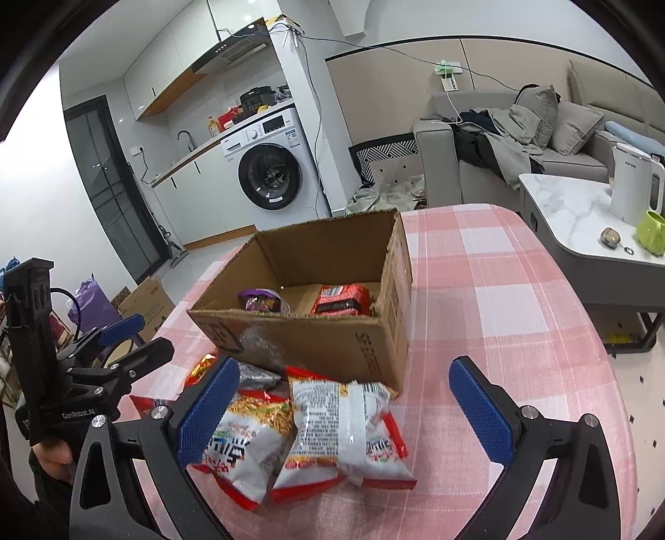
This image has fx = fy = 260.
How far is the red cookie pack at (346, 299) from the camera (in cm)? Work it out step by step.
Real size ~ 5.8 cm
Opposite edges: (316, 299), (370, 299)
Size in the image = 370 - 316 = 54 px
Distance from the camera = focal length * real size / size in the image = 260 * 5.8 / 54 = 27.9 cm
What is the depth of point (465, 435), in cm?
15.1
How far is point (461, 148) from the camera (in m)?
1.138
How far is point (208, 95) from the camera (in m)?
1.909
